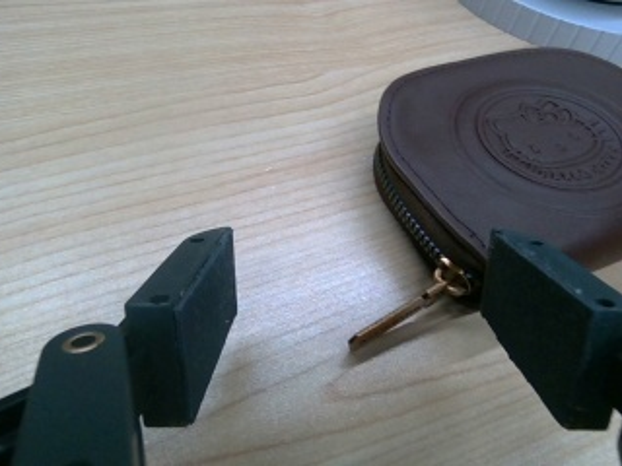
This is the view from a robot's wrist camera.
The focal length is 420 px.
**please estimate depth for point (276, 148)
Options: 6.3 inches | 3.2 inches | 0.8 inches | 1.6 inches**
6.3 inches

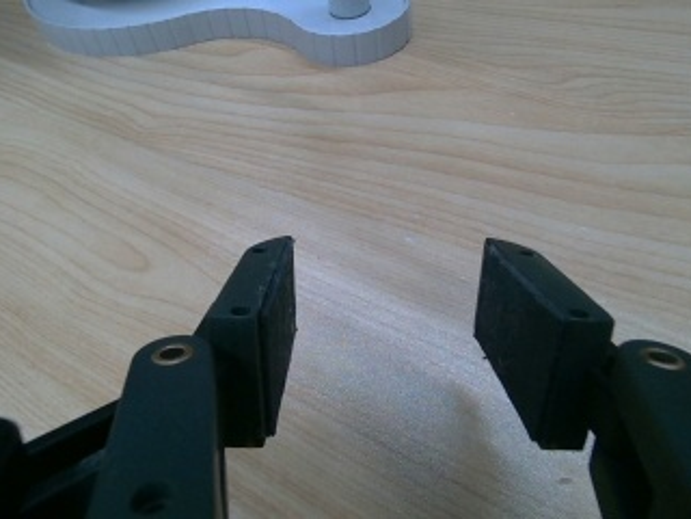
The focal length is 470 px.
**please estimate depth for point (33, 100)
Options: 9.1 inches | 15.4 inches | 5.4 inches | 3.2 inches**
9.1 inches

